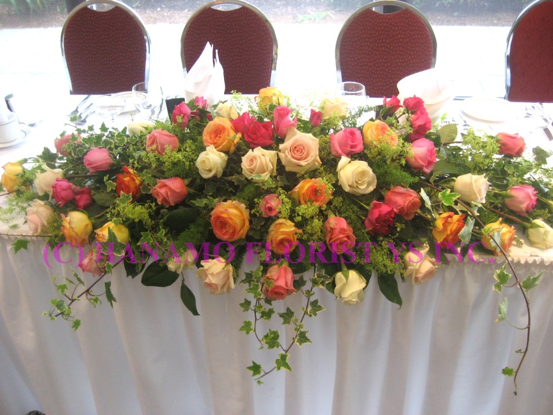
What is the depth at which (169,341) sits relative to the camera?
3.88ft

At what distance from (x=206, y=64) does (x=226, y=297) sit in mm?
602

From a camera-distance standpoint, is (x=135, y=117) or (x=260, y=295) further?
(x=135, y=117)

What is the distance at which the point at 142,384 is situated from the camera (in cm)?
123

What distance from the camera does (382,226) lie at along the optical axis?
2.93 ft

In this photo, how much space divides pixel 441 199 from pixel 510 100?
143 centimetres

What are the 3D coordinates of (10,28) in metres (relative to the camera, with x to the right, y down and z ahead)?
(-2.01, -1.35, 3.74)

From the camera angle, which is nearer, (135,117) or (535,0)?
(135,117)

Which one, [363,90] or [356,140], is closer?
[356,140]

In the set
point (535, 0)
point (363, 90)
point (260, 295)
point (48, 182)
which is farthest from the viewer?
point (535, 0)

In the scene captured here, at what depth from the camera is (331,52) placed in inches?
138

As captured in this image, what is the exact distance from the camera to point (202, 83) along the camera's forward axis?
1257 millimetres

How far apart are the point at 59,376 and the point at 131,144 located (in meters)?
0.67

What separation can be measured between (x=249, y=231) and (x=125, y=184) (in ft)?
0.85

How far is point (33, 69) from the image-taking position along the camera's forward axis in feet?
11.9

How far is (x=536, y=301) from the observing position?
39.7 inches

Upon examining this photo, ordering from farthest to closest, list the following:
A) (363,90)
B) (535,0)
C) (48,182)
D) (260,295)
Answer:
(535,0) > (363,90) > (48,182) > (260,295)

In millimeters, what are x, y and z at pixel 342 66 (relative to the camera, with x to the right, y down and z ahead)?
(280, -601, 2103)

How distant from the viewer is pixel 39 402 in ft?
4.78

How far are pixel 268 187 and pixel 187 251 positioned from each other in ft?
0.63

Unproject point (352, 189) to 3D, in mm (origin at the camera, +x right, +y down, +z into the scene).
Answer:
(140, -33, 908)

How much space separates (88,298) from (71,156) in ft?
1.09

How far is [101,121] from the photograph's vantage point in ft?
5.08
